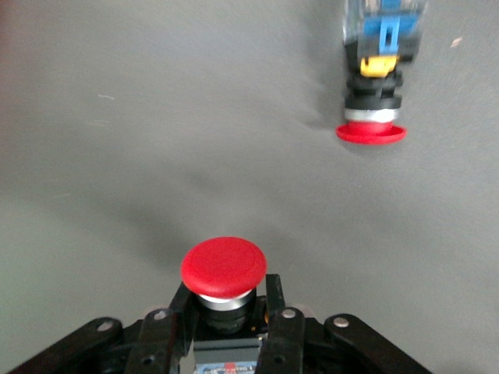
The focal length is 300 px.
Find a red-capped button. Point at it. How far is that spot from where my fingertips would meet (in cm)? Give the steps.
Where the fingertips would meet: at (232, 304), depth ~ 16.4 cm
Red-capped button: at (222, 268), depth ~ 12.8 cm
Forward = object depth - fingertip depth = 12.8 - 16.4 = -3.6 cm
Right of the fingertips ~ -0.2 cm
Down from the fingertips ~ -2.9 cm
Total distance = sqrt(forward**2 + right**2 + down**2) = sqrt((-3.6)**2 + (-0.2)**2 + (-2.9)**2) = 4.6 cm
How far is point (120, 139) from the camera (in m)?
0.197
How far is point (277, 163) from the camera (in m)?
0.196
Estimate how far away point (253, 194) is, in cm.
20.5
